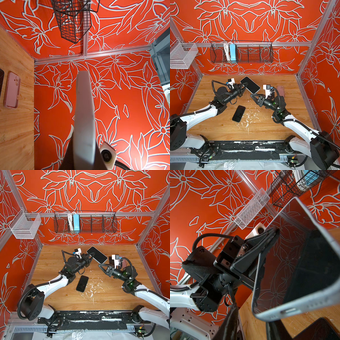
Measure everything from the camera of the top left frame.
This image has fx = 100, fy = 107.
**Give me the depth of the grey case at (11, 92). Measure in inches. A rough figure will do. Digits only.**
17

**How long is the grey case at (11, 92) please? Measure in inches. A rough figure will do. Digits only.**
6

